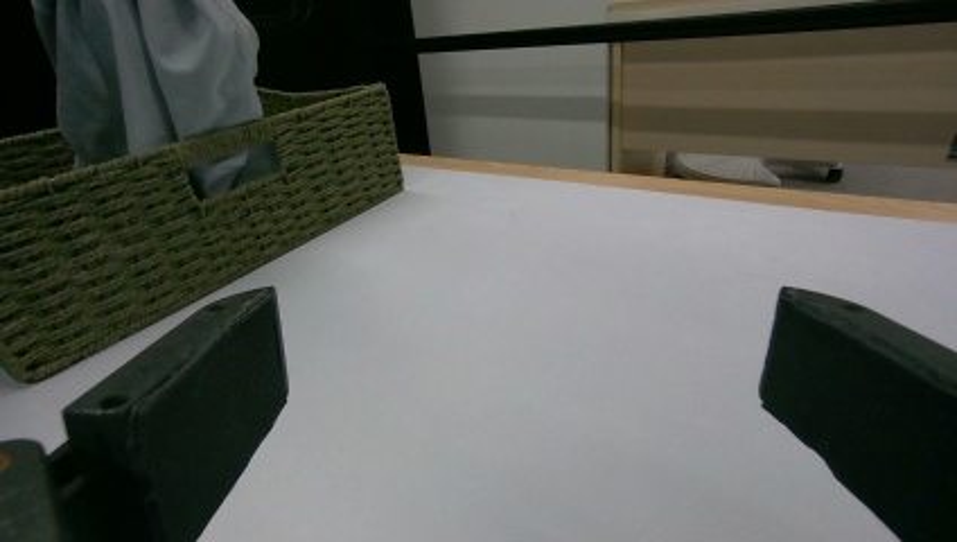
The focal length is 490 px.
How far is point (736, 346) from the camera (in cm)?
27.6
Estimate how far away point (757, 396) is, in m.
0.243
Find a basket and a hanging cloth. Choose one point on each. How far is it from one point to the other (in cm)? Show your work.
Basket: at (170, 238), depth ≈ 37.3 cm
Hanging cloth: at (145, 68), depth ≈ 36.6 cm
Difference across the image ≈ 12.8 cm
Depth difference = 37.3 - 36.6 = 0.7 cm
Total distance = sqrt(difference across the image^2 + depth difference^2) = sqrt(12.8^2 + 0.7^2) = 12.8 cm
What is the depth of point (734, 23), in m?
0.981
